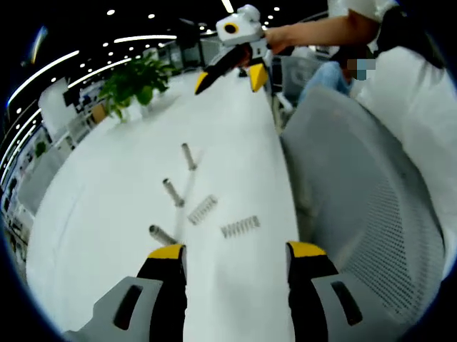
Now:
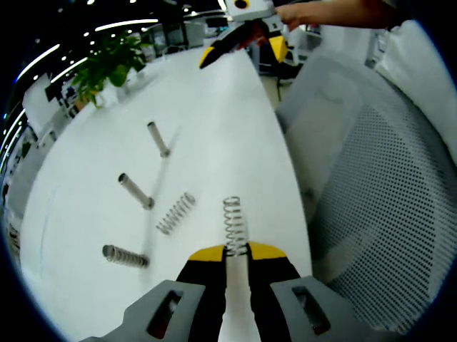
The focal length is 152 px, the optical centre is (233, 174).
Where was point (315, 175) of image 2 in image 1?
[308, 187]
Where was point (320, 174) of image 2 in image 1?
[312, 185]
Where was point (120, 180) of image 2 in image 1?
[164, 183]
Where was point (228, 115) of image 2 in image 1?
[243, 139]
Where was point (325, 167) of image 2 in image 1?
[315, 180]
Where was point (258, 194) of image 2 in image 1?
[263, 199]
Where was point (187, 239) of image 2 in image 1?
[210, 228]
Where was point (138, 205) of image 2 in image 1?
[171, 203]
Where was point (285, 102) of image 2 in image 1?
[288, 129]
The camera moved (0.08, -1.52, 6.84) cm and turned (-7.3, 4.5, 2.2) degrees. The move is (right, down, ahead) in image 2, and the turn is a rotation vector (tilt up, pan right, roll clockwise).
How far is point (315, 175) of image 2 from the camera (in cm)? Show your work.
Match in image 1: (308, 187)
Lens distortion: too large to triangulate
Estimated depth ≈ 18.2 cm
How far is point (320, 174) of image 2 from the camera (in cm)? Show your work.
Match in image 1: (312, 185)
Lens distortion: too large to triangulate
Estimated depth ≈ 17.5 cm
